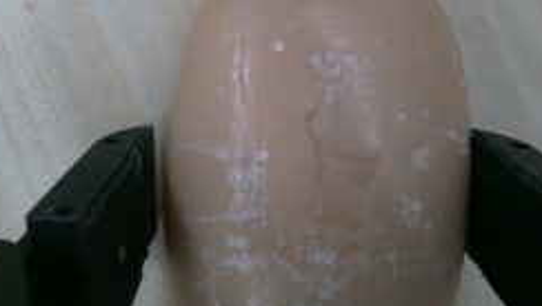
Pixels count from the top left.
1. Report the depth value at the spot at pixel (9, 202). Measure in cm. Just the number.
10.6
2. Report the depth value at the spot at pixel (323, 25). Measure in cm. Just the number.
7.2
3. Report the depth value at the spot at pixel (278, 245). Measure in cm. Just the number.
7.2
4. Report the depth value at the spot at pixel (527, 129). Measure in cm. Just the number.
11.5
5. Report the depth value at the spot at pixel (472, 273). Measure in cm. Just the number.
11.7
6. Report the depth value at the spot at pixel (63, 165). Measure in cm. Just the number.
10.6
